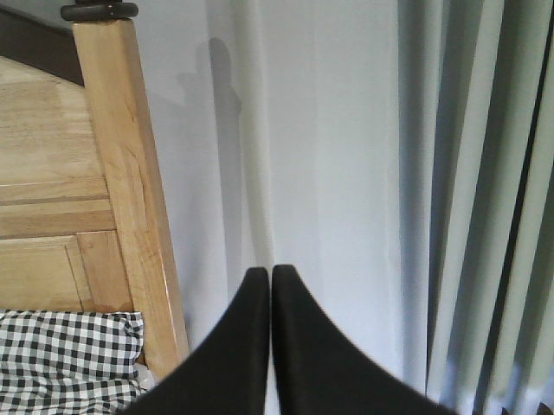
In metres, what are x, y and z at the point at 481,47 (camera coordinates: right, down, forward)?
(0.356, -0.236, 0.730)

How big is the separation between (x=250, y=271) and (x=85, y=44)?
0.53 m

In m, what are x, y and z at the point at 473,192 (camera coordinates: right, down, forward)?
(0.393, 0.007, 0.838)

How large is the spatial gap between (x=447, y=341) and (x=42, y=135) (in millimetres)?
893

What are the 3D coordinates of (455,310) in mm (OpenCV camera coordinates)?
(428, 280, 997)

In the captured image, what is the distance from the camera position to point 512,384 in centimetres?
106.3

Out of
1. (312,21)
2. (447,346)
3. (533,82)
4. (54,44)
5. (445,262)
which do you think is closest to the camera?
(54,44)

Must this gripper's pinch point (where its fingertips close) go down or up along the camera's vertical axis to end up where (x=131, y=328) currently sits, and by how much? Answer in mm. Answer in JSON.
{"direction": "down", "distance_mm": 196}

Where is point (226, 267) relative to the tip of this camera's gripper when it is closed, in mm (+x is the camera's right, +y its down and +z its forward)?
(-80, 119, 690)

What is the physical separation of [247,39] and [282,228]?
30.8cm

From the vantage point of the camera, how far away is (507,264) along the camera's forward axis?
2.959 feet

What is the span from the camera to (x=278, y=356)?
0.10 m

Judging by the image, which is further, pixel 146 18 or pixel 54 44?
pixel 146 18

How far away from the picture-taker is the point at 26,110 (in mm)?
599

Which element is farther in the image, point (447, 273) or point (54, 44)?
point (447, 273)

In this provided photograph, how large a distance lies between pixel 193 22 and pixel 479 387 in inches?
40.46

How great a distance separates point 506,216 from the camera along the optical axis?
2.755 ft

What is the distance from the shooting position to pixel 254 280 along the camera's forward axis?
0.11 meters

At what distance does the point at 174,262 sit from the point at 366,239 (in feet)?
1.10

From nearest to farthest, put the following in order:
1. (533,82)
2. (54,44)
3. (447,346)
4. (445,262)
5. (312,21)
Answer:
(54,44), (312,21), (533,82), (445,262), (447,346)

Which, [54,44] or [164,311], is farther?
[164,311]

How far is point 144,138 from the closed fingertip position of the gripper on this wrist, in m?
0.53

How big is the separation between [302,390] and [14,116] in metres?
0.66

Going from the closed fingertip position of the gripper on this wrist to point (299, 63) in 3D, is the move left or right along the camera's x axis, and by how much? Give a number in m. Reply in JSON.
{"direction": "right", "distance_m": 0.049}

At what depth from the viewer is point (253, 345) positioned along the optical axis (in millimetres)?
79

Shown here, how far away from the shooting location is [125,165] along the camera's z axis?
0.61 m

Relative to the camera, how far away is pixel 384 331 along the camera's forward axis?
2.632ft
